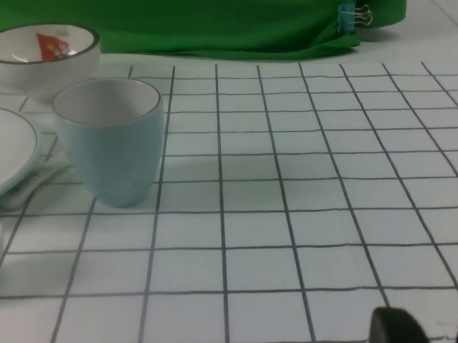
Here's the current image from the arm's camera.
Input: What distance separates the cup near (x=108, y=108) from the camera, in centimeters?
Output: 37.8 centimeters.
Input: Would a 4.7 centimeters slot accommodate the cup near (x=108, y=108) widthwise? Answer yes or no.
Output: No.
